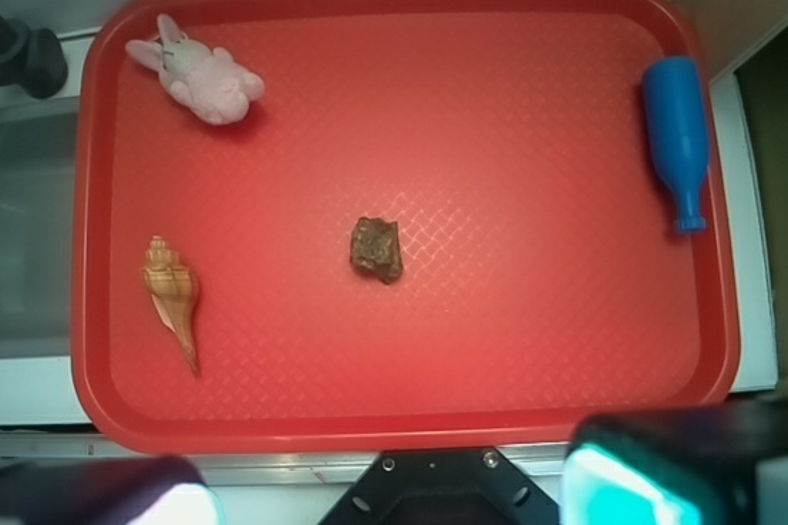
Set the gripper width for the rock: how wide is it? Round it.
approx. 0.03 metres

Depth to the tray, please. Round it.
approx. 0.29 metres

